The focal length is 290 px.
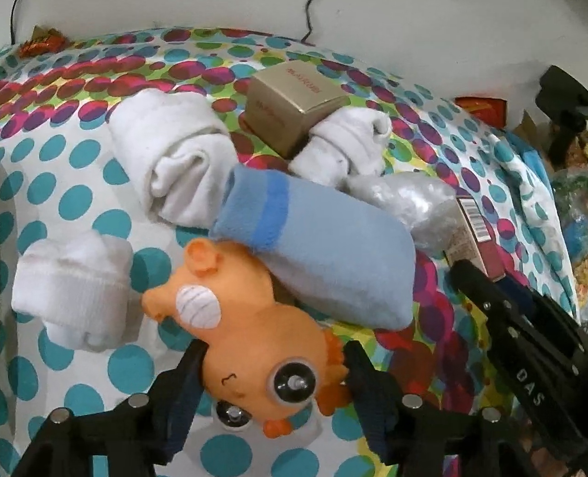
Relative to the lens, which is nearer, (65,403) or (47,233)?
(65,403)

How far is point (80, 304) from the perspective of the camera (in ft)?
0.255

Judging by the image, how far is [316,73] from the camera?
0.163 meters

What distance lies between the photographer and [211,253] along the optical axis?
0.320ft

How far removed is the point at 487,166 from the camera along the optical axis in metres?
0.261

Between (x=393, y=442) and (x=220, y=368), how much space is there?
0.063 metres

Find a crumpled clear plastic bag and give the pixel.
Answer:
(413, 204)

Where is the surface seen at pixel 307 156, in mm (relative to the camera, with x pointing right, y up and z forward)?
(8, 46, 155)

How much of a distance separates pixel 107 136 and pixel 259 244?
0.493ft

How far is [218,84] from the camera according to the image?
0.647 ft

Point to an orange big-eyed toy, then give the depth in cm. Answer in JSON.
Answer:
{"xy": [247, 333], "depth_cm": 9.3}

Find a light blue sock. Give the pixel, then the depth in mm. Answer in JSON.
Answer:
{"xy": [317, 254], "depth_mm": 96}

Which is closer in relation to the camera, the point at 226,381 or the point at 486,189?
the point at 226,381

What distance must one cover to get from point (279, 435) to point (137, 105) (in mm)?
162

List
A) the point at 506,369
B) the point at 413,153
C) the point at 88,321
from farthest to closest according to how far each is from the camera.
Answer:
the point at 413,153
the point at 506,369
the point at 88,321

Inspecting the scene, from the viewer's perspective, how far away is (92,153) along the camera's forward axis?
147 mm

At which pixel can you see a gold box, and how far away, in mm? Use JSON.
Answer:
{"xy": [298, 106], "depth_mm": 146}

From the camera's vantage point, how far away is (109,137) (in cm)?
15.5

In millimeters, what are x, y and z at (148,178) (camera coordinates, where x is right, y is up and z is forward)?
(-64, 28, 113)

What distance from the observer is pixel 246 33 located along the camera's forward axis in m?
0.239

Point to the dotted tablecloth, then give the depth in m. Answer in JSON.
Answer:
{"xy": [63, 180], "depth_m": 0.134}

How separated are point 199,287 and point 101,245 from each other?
0.041 meters
